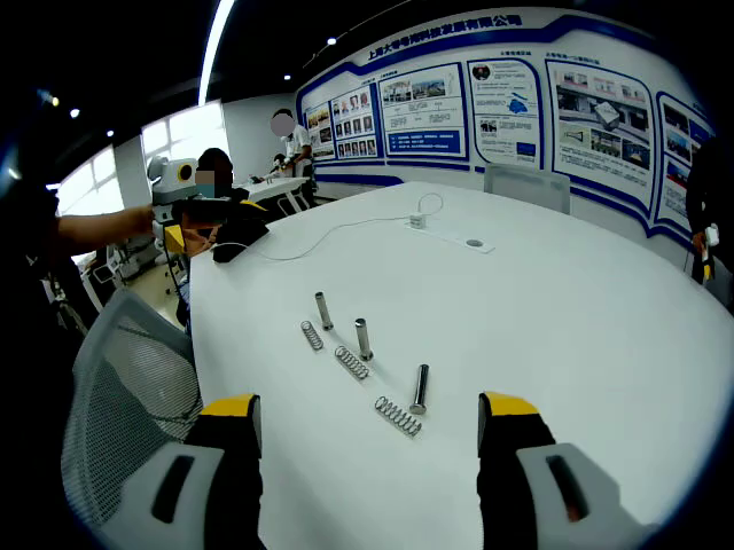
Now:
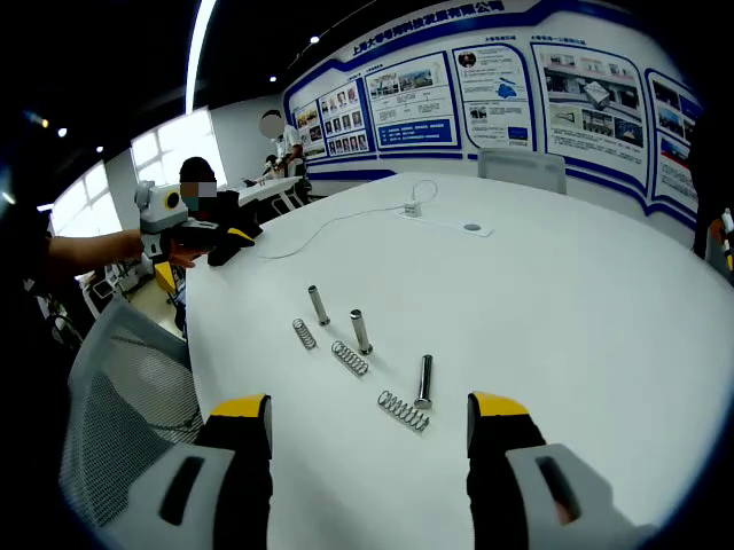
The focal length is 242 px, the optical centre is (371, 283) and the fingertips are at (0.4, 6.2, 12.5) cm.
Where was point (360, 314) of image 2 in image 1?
[364, 323]
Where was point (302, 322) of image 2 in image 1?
[310, 324]
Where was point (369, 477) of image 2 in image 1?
[363, 476]
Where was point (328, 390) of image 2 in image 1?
[330, 391]
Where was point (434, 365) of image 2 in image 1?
[430, 374]
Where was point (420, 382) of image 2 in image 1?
[416, 389]
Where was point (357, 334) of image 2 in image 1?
[360, 340]
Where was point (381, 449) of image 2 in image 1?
[376, 450]
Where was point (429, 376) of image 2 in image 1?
[425, 384]
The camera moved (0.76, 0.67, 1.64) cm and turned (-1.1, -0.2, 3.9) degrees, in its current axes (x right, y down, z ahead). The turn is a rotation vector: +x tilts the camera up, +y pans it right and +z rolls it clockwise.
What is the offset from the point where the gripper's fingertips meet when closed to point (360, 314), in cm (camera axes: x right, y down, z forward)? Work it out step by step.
In image 1: (364, 323)
Lens distortion: small
With the camera's turn undone = (364, 323) rotated by (1.1, 0.2, -3.9) degrees = (367, 319)
Shift in x = 367 − 360 = 7 px, too small to triangulate
Estimated depth ≈ 23.9 cm
Right of the camera = (x − centre x) × depth / focal length = (360 − 371) × 23.9 / 242 = -1.1 cm
Down from the camera = (y − centre y) × depth / focal length = (314 − 283) × 23.9 / 242 = 3.1 cm
From the fingertips = (right, down, depth) − fingertips = (-1.1, 3.1, 23.9) − (0.4, 6.2, 12.5) = (-1.5, -3.1, 11.4) cm
Is that point where the fingertips would close? no
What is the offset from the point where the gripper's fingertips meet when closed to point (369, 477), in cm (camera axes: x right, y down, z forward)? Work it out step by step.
In image 1: (363, 476)
Lens distortion: too large to triangulate
Estimated depth ≈ 15.1 cm
Right of the camera ≈ -0.1 cm
Down from the camera ≈ 15.8 cm
From the fingertips = (right, down, depth) − fingertips = (-0.1, 15.8, 15.1) − (0.4, 6.2, 12.5) = (-0.5, 9.6, 2.6) cm
Is that point where the fingertips would close? no
